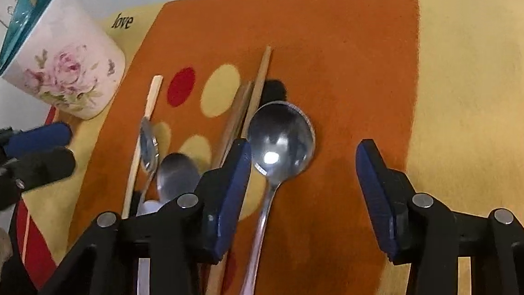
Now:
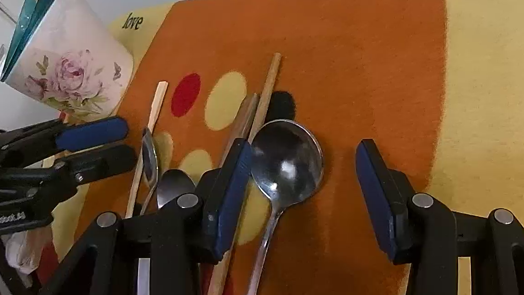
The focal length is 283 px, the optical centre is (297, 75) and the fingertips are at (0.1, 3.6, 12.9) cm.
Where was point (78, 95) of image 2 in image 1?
[74, 89]
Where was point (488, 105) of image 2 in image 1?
[459, 90]
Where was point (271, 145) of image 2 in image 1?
[266, 125]
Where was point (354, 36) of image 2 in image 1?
[338, 31]
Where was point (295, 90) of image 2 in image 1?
[286, 78]
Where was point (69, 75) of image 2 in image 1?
[66, 70]
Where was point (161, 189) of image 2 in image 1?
[161, 171]
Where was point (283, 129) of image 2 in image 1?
[276, 109]
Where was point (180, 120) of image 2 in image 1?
[176, 109]
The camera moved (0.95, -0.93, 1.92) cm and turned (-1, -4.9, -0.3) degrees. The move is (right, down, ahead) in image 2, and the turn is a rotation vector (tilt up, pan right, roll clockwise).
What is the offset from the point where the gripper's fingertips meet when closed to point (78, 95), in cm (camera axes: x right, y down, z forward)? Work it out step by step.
Match in image 1: (74, 89)
Lens distortion: large, but it has little effect on this depth
With the camera's turn undone = (74, 89) rotated by (1, 4.9, 0.3) degrees = (111, 82)
Parallax in x = 111 - 78 = 33 px
Pixels from centre = 111 - 297 = -186 px
Depth = (focal length × move right - pixels from centre × move ahead) / parallax = (283 × 0.95 - (-186) × 1.92) / 33 = (268.85 - (-357.12)) / 33 = 625.97 / 33 = 19.0 cm
Right of the camera ≈ -18.9 cm
Down from the camera ≈ 1.7 cm
Offset = (right, down, depth) - fingertips = (-18.9, 1.7, 19.0) - (0.1, 3.6, 12.9) = (-19.0, -1.9, 6.1) cm
If I closed now, would that point be between the fingertips? no
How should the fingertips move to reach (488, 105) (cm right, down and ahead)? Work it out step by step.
Match in image 1: (459, 90)
Lens distortion: too large to triangulate
Depth ≈ 11.3 cm
Right of the camera ≈ 9.2 cm
Down from the camera ≈ 1.4 cm
Offset = (right, down, depth) - fingertips = (9.2, 1.4, 11.3) - (0.1, 3.6, 12.9) = (9.1, -2.2, -1.6) cm
If I closed now, would that point be between the fingertips? no
